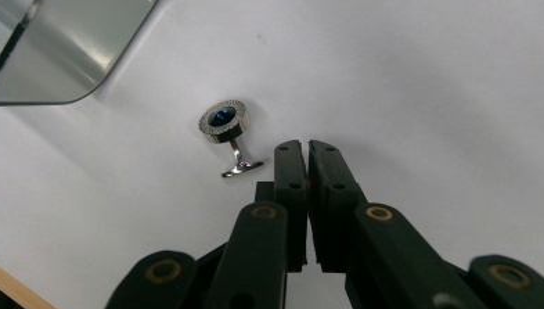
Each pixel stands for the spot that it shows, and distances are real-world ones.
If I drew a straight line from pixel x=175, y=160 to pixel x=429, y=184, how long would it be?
roughly 10.1 cm
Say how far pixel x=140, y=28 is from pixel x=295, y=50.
roughly 5.8 cm
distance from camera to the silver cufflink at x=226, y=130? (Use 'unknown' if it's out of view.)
roughly 9.5 cm
